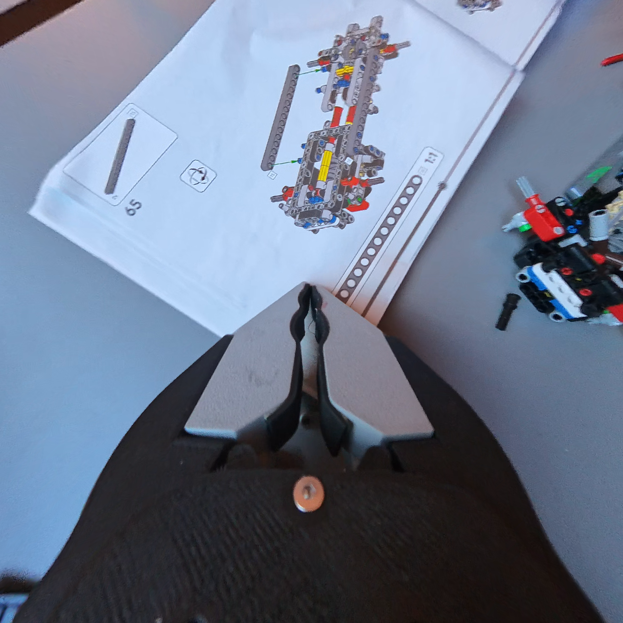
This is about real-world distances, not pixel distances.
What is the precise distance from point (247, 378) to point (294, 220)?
0.110 m

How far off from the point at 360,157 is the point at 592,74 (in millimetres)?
232

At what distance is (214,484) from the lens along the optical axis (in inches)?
2.01

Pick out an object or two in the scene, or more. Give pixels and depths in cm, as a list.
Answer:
- small black pin [507,315]: 16.4 cm
- open instruction booklet [236,152]: 15.8 cm

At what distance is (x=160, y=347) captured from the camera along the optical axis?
0.458ft

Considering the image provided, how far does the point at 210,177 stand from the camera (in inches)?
6.01

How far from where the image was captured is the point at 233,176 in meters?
0.155

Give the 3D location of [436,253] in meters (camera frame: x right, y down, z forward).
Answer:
(0.082, -0.038, 0.171)

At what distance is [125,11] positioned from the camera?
17.2 centimetres

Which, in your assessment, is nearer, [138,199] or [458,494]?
[458,494]

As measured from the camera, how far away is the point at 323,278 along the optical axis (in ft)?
0.514

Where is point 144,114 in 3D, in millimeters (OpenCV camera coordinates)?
(-98, -115, 153)

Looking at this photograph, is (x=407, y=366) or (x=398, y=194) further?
(x=398, y=194)

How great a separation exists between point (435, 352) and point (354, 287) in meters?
0.064

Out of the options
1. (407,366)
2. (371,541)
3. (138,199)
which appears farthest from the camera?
(138,199)

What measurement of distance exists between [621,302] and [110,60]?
333mm

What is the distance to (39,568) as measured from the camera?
0.117 metres

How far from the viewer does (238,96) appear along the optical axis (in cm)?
16.2
